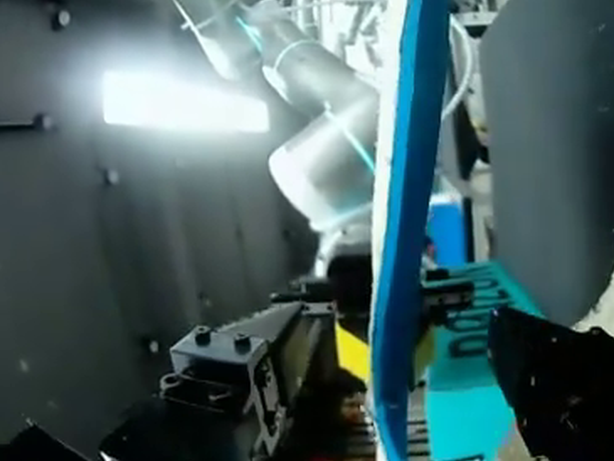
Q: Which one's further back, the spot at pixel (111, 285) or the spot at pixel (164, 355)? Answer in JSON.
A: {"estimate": "spot at pixel (164, 355)"}
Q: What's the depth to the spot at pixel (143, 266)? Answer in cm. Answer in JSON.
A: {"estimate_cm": 296}
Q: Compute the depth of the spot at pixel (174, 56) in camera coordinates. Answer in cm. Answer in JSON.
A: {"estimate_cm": 294}
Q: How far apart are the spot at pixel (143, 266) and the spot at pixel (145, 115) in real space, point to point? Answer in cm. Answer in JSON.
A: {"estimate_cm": 148}
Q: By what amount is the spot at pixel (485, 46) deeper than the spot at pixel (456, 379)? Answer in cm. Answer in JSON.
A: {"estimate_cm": 20}
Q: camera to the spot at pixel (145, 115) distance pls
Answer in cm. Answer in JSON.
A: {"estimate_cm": 198}
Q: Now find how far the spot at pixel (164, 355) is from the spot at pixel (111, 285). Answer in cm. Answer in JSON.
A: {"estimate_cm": 94}
